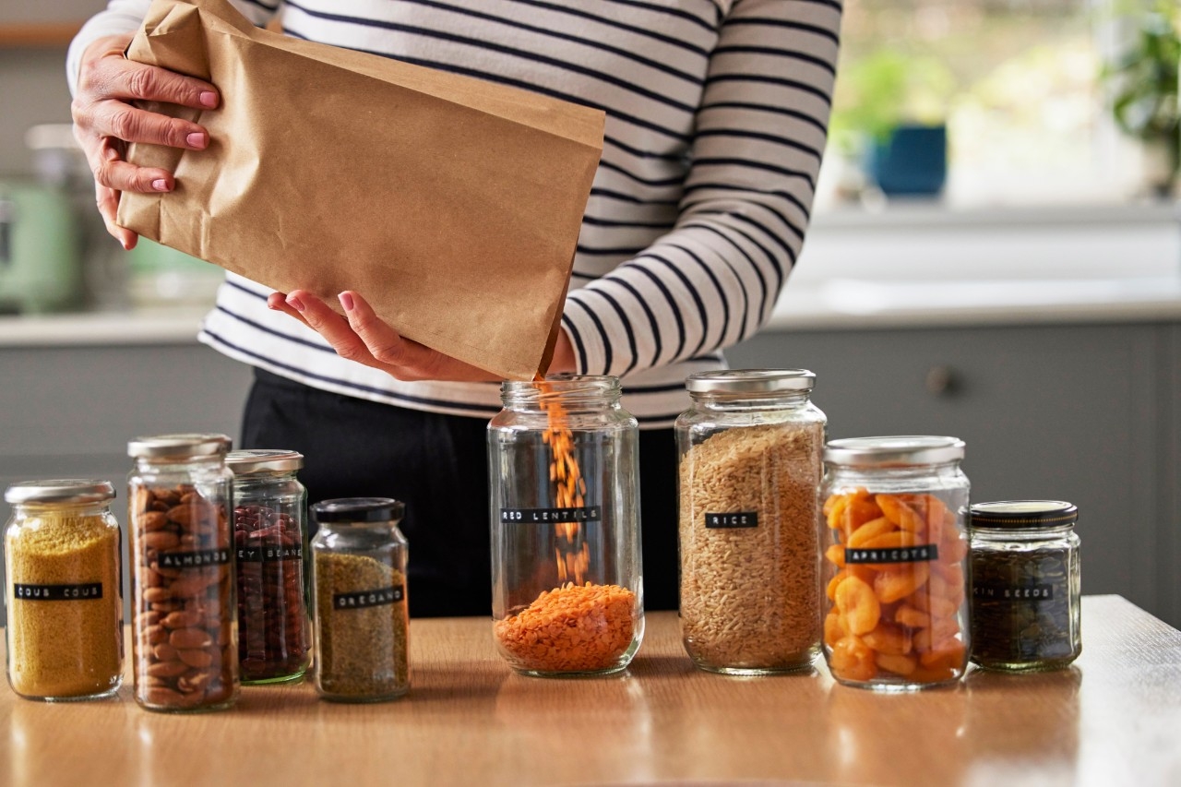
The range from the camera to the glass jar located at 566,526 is 1.2 m.
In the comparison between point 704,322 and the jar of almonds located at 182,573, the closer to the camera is the jar of almonds located at 182,573.
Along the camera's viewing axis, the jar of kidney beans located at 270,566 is 1.2 m out.
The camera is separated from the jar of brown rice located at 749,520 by 1.2 m.
